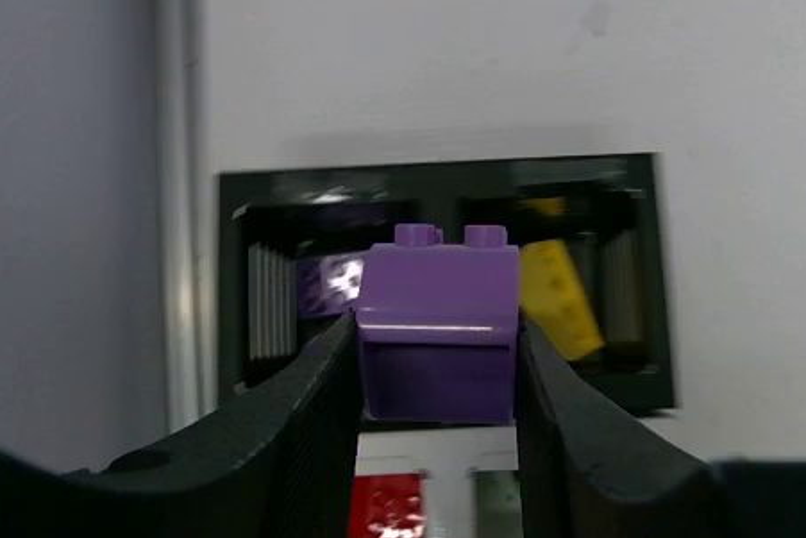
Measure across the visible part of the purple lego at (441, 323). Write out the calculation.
True size ≈ 3.1 cm
Edges: (357, 321), (516, 325)
Size in pixels = √((516 - 357)² + (325 - 321)²) = 159 px
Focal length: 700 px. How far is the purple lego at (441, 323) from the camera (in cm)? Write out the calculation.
Distance = focal length · true size / size in pixels = 700 · 3.1 / 159 = 13.6 cm
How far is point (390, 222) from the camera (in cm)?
33.0
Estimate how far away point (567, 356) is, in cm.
35.8
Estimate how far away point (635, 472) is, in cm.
7.2
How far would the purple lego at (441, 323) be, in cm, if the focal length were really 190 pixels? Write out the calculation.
Distance = focal length · true size / size in pixels = 190 · 3.1 / 159 = 3.7 cm
